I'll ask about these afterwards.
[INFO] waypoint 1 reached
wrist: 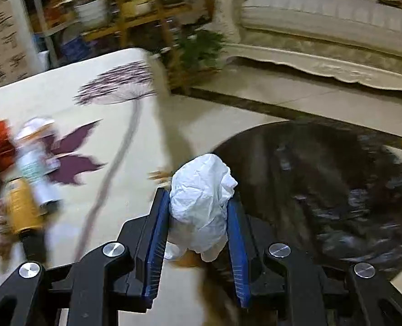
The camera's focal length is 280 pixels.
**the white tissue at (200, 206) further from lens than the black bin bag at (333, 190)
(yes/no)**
no

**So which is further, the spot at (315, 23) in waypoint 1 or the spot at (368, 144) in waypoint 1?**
the spot at (315, 23) in waypoint 1

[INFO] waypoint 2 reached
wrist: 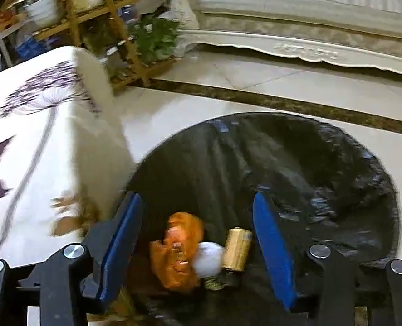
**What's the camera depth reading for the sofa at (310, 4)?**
1.100m

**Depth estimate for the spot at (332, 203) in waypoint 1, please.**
0.333m

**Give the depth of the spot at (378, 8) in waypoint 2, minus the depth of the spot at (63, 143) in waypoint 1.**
0.683m

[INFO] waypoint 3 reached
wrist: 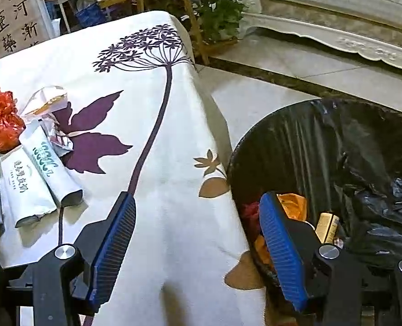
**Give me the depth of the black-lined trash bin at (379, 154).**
0.318m

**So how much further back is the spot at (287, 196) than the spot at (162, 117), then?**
0.059m

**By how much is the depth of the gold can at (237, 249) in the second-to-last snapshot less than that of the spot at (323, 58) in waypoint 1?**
1.034m

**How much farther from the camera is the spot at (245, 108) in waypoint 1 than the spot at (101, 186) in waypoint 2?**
1.139m

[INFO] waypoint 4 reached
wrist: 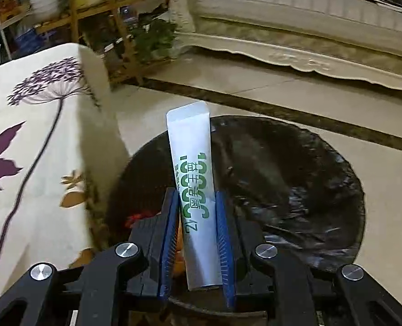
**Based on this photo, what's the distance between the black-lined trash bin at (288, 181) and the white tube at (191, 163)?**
0.278m

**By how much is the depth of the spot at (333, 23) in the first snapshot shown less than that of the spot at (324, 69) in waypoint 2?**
0.232m

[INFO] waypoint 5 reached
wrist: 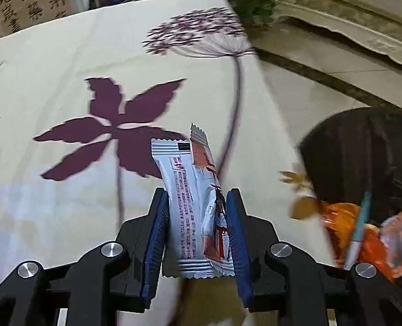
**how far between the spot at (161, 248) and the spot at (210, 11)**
0.305m

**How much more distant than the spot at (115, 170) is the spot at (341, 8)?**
0.977m

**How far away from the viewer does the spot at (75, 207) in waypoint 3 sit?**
0.170m

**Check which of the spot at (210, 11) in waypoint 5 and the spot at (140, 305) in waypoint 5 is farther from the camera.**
the spot at (210, 11) in waypoint 5

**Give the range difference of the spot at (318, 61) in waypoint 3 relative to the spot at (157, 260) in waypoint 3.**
1.199m

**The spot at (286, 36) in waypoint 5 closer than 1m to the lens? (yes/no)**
no

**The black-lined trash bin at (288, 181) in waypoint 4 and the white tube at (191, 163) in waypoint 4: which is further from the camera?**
the black-lined trash bin

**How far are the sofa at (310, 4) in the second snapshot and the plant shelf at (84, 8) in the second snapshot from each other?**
1.058m

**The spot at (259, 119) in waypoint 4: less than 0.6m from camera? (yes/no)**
yes

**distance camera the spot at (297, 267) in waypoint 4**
0.073m

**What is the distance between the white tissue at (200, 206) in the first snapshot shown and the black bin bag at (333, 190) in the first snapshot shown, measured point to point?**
0.308m

